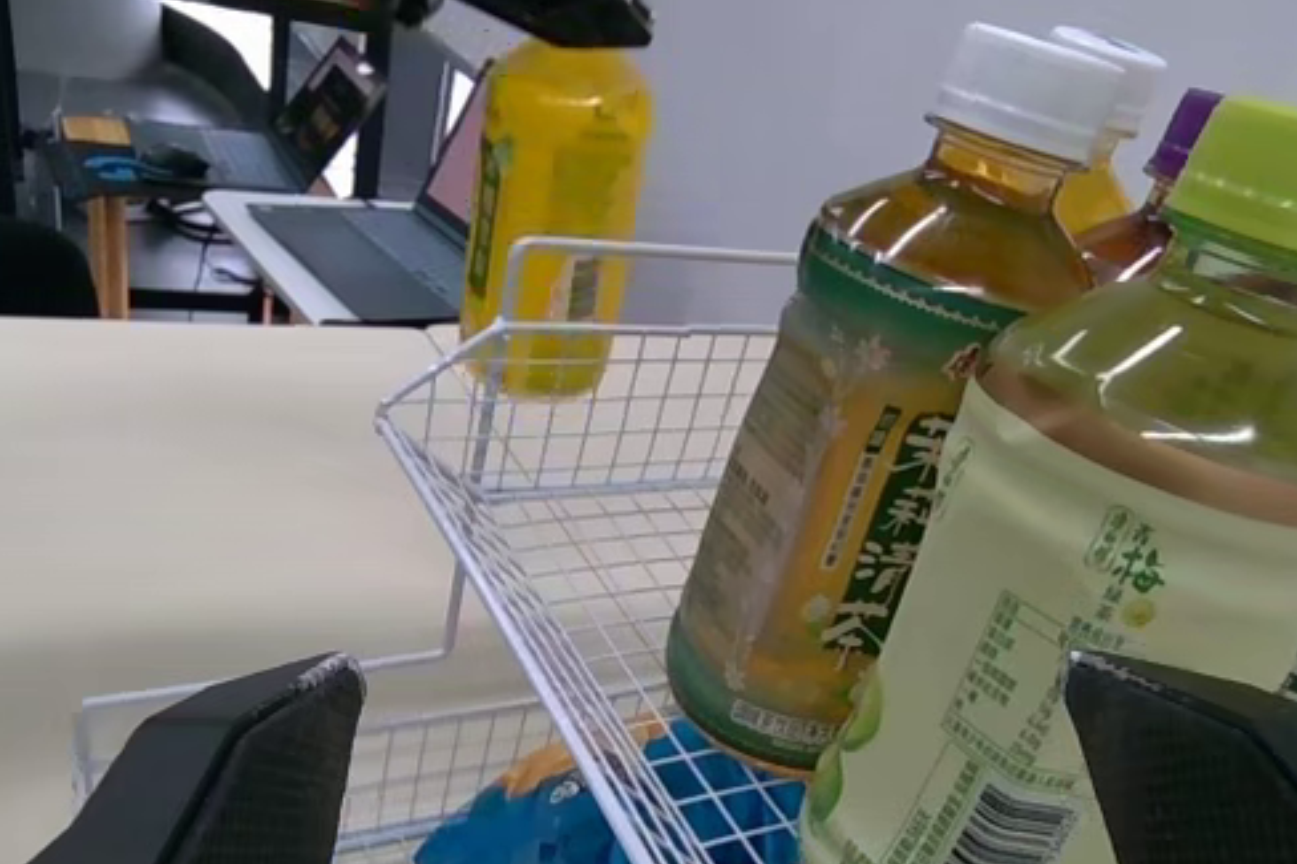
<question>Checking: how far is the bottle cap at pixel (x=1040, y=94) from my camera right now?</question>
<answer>6.6 inches from the camera.</answer>
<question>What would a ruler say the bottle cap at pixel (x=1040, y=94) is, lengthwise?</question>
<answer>My estimate is 1.1 inches.</answer>
